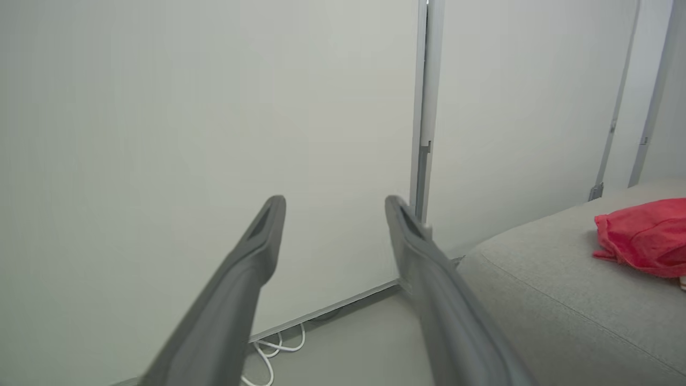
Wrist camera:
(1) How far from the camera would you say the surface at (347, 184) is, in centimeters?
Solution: The surface at (347, 184) sits about 65.3 centimeters away.
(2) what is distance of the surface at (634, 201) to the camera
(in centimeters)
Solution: Somewhere near 61.9 centimeters.
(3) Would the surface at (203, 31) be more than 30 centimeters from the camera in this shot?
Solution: yes
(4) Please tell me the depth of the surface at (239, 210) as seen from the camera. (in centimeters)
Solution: Roughly 55.1 centimeters.
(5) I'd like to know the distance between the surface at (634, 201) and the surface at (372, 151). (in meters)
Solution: Just about 0.670 meters.
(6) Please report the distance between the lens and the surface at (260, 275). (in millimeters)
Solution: Around 81 millimeters.
